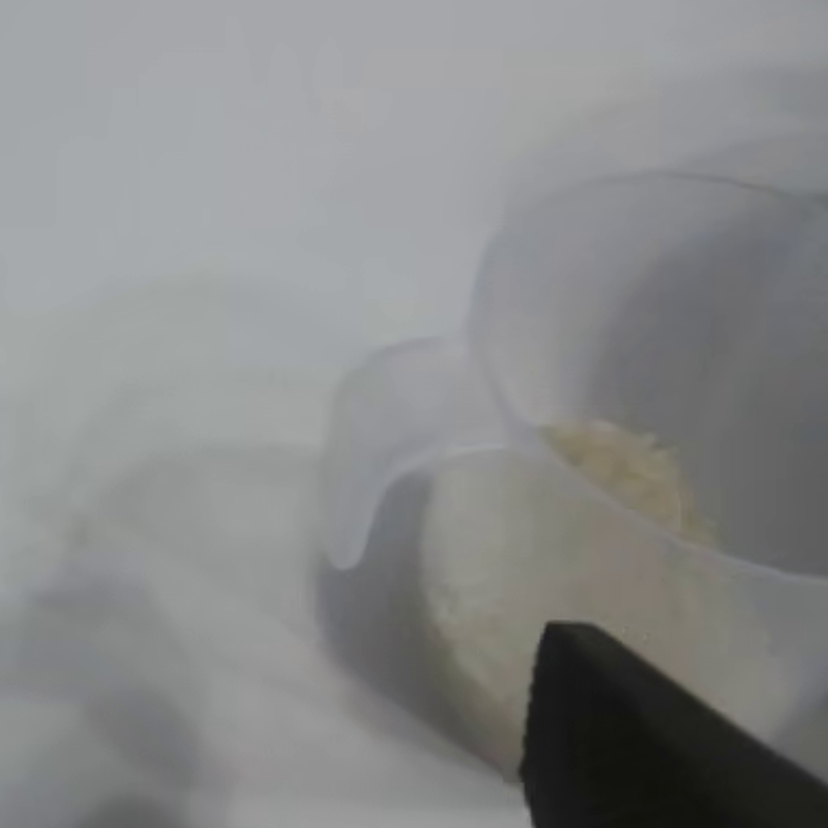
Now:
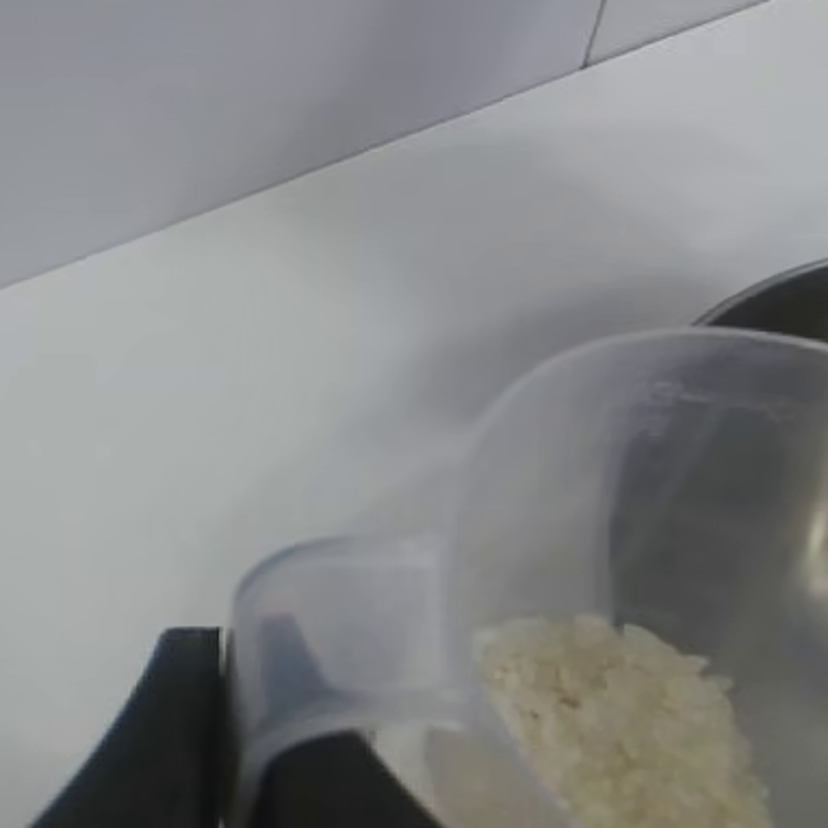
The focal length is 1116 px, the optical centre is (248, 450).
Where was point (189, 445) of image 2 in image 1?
[572, 40]
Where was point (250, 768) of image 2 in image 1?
on the gripper
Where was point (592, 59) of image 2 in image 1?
out of view
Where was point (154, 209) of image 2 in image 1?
out of view
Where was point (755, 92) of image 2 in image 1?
out of view
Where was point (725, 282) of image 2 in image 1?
out of view
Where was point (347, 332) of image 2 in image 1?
[771, 7]
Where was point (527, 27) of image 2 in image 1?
out of view
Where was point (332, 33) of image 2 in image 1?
out of view
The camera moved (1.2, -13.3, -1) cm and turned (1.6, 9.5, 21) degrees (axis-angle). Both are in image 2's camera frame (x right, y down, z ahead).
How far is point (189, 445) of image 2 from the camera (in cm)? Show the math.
In image 1: (572, 40)
Lens distortion: small
Without the rotation = (572, 40) rotated by (-1.6, -9.5, -21) degrees = (225, 30)
Parallax in y = 30 - 445 = -415 px
Pixels from centre = 30 - 450 = -420 px
Depth = (focal length * move down - pixels from centre * move ahead) / parallax = (1116 * (-13.3) - (-420) * (-1)) / (-415) = (-14842.8 - 420) / (-415) = -15262.8 / (-415) = 36.8 cm
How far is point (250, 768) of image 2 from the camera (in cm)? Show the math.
In image 1: it moves with the camera, so can't triangulate
Depth: about 9.2 cm
